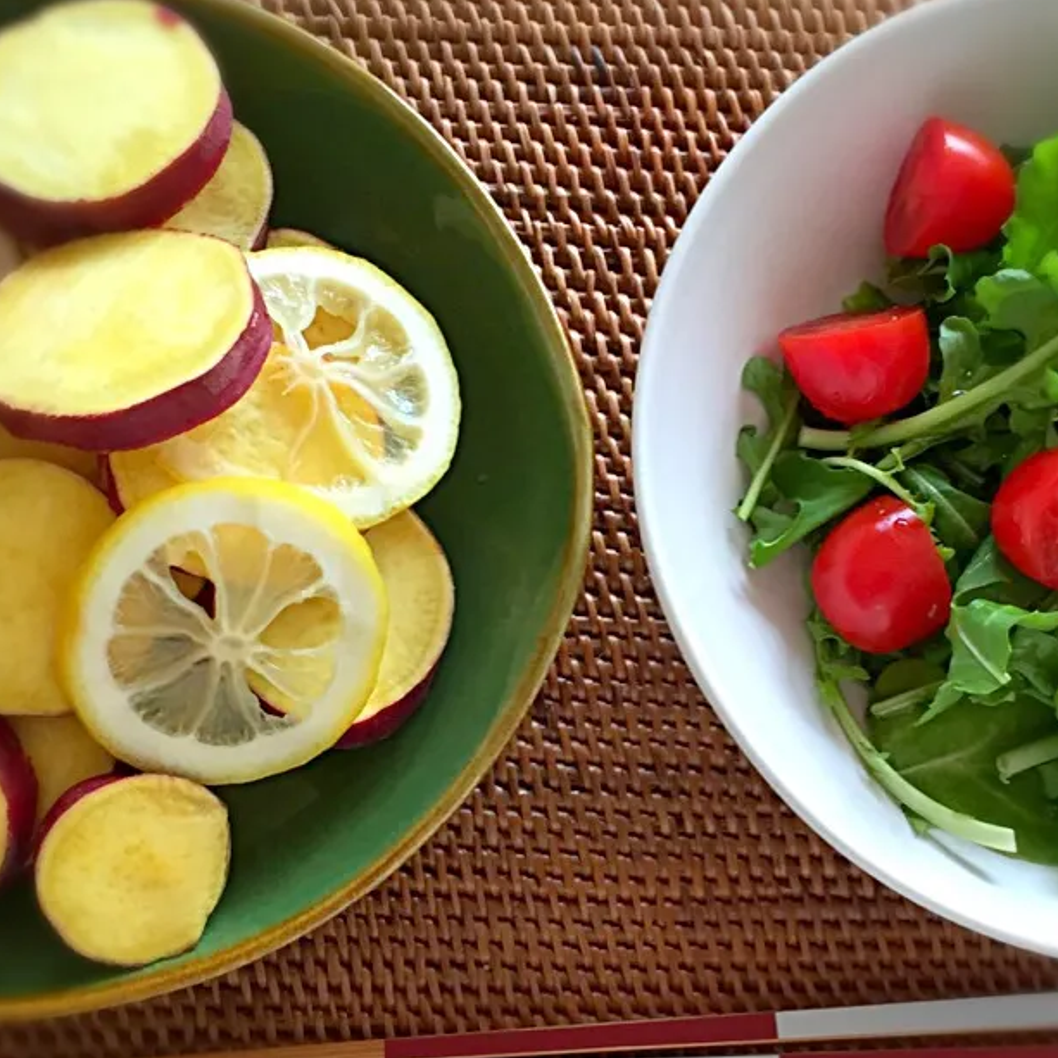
- How wide must the gripper open to fit around the lemon slice located at <325, 394> (millimetres)? Number only.
= 60
- What's the 3D distance the wooden chopstick located at <599, 1038> to the lemon slice located at <325, 394> (millimetres)? Number only.
= 123
- What is the Euclidean distance between the pair of chopsticks located at <623, 1057> and the sliced sweet potato located at <118, 339> (millimetres)? Number only.
= 154
